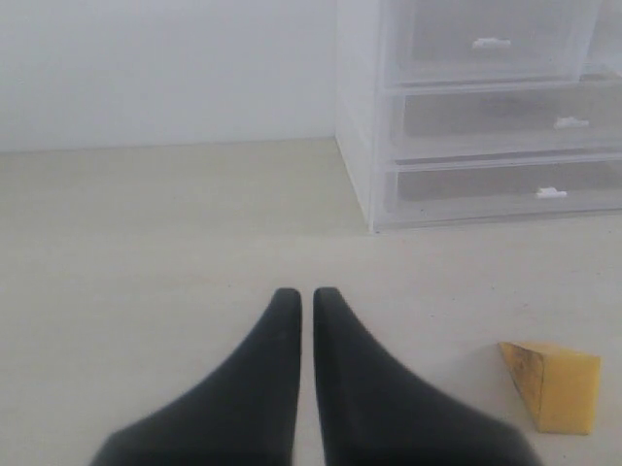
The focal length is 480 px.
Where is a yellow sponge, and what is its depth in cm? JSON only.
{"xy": [556, 378], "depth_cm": 28.9}
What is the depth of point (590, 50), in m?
0.407
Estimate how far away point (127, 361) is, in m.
0.355
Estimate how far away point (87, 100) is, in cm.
63.9
